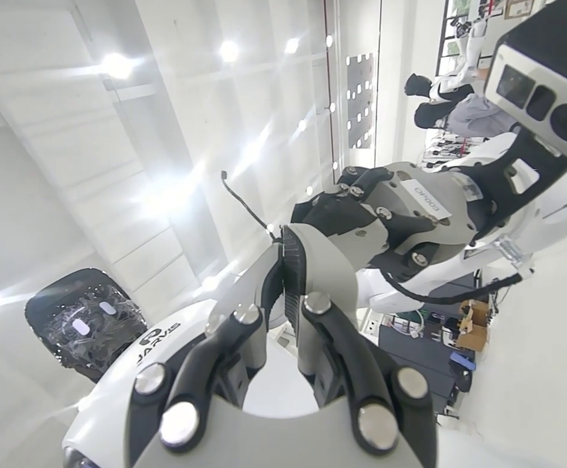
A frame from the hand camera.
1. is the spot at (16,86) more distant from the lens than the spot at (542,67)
yes
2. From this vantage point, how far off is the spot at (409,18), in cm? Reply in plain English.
Looking through the camera, the spot at (409,18) is about 538 cm away.
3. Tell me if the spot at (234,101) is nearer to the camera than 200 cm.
no
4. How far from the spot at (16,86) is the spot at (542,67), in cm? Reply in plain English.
Going straight from the spot at (542,67) to the spot at (16,86) covers 454 cm.
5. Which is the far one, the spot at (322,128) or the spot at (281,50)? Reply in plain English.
Given the spot at (322,128) and the spot at (281,50), the farther one from the lens is the spot at (322,128).
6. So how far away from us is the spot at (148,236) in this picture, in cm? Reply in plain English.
The range from the camera to the spot at (148,236) is 447 cm.
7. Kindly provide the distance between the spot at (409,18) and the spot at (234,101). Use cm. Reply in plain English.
A straight line from the spot at (409,18) to the spot at (234,101) would be 398 cm long.
